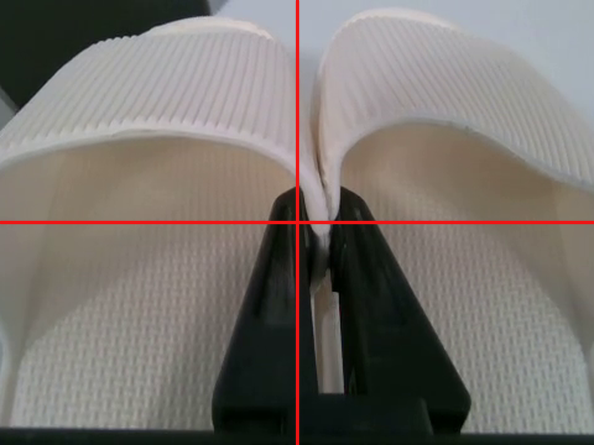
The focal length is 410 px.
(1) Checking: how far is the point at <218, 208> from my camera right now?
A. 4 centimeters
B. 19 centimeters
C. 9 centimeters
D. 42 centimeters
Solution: B.
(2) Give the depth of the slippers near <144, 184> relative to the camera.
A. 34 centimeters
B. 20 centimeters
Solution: B.
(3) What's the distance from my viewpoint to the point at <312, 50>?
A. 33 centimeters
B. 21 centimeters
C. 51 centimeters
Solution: A.
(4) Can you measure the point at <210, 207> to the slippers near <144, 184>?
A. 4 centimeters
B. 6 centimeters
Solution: A.
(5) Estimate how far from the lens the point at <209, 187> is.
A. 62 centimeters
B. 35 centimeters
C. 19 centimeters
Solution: C.
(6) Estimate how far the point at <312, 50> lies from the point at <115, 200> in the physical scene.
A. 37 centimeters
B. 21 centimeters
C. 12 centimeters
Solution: B.
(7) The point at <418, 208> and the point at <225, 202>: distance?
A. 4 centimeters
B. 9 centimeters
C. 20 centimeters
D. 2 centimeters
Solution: B.
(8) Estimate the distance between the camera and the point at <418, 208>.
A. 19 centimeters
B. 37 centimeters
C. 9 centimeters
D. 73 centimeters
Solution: A.
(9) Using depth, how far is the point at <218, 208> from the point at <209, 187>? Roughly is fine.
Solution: 1 centimeter
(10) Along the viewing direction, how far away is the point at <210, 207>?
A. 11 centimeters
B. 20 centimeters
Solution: B.
